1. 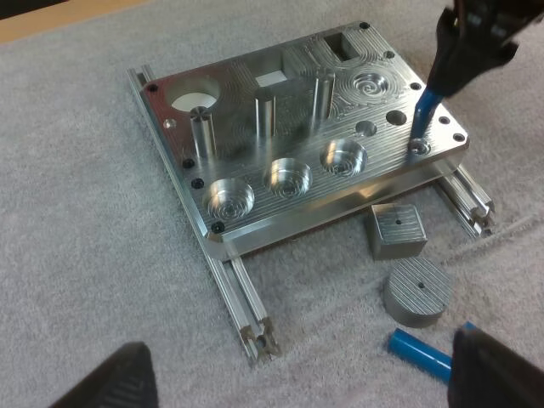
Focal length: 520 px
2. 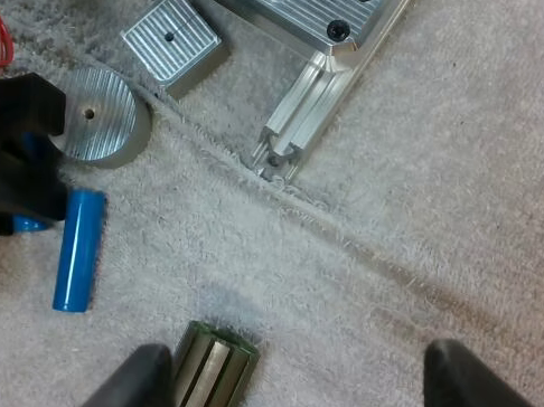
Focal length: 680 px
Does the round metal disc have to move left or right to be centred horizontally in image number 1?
Left
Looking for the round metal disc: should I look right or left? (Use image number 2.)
Left
